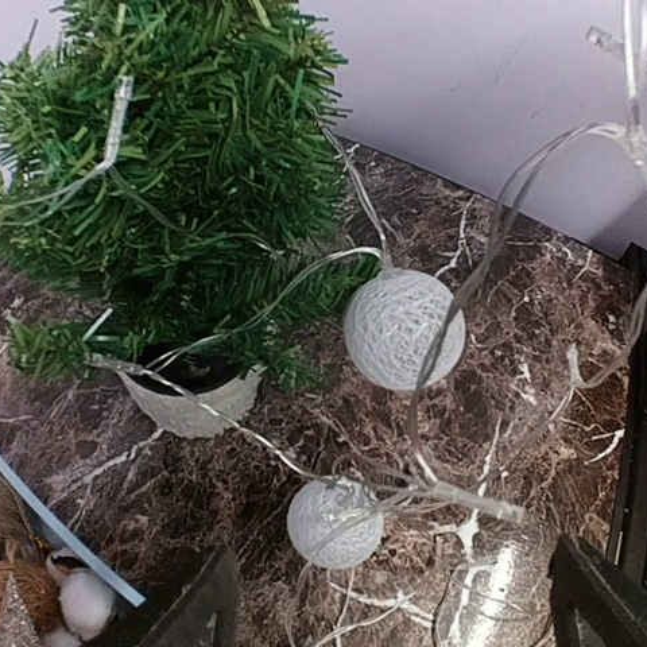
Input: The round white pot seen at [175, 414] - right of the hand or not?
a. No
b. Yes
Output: a.
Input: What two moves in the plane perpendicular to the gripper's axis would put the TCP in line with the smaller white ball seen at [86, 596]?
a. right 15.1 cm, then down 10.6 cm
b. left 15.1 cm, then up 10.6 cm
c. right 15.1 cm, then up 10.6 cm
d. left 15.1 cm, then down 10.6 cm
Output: d.
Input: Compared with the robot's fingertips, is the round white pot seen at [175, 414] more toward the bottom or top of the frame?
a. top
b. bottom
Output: a.
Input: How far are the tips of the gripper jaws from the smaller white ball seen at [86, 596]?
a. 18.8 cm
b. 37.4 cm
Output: a.
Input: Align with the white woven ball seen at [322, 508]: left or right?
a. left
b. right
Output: a.
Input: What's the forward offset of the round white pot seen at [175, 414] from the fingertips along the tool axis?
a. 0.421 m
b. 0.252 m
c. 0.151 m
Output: c.
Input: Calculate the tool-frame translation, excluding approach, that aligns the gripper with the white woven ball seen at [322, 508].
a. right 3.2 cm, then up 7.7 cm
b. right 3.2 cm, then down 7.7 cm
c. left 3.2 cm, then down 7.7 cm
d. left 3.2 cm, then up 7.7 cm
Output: c.
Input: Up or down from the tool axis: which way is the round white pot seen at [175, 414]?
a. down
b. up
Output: a.
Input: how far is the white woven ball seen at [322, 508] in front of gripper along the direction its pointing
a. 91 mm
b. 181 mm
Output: a.
